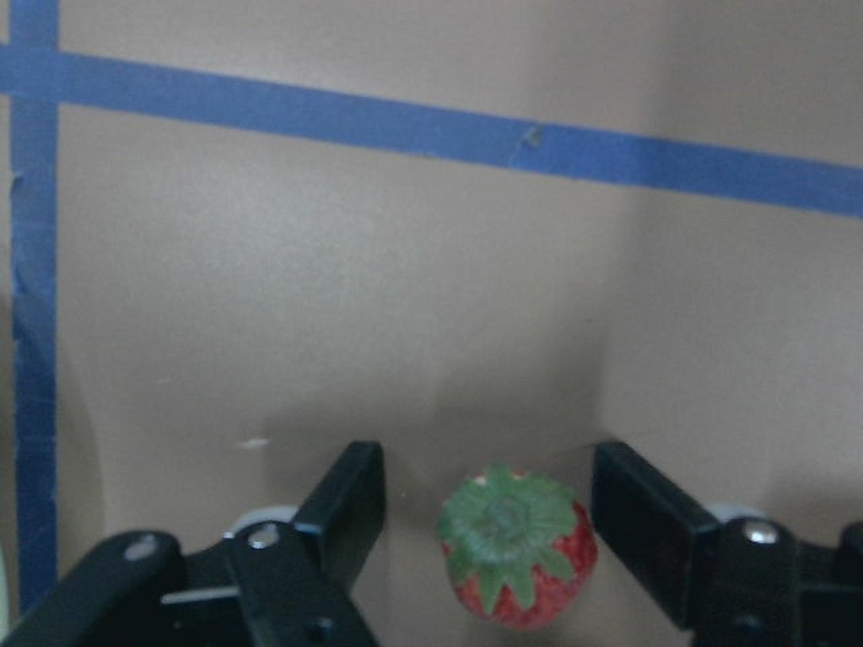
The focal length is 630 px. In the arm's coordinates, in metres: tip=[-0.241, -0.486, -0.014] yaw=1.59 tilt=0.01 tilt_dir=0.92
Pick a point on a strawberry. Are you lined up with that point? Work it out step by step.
Strawberry: pixel (514, 531)
Where the gripper would land: (487, 474)
Error right in the image: about 0.002 m
Error up in the image: about 0.006 m, ignoring height (the point only appears below the landing spot because of the viewpoint)
Image right, in the arm's axes = (cos(yaw), sin(yaw)) = (cos(1.59), sin(1.59)) = (-0.019, 1.000)
Image up, in the arm's axes = (-sin(yaw), cos(yaw)) = (-1.000, -0.019)
Move = error right * image right + error up * image up = 0.002 * (-0.019, 1.000) + 0.006 * (-1.000, -0.019) = (-0.006, 0.002) m
Goal = tip + move = (-0.241, -0.486) + (-0.006, 0.002) = (-0.247, -0.484) m
Length of the move = sqrt((-0.006)^2 + 0.002^2) = 0.006 m
Lined up (within 0.02 m)? 0.006 < 0.02, so yes
